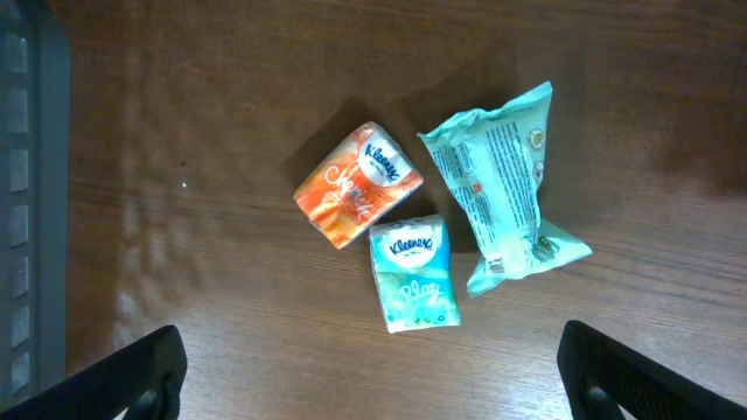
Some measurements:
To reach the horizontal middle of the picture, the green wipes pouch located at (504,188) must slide left.
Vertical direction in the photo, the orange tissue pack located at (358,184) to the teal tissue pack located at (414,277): down.
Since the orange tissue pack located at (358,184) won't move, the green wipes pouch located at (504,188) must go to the left in the image to meet it.
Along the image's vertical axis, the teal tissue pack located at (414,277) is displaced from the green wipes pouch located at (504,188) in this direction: down.
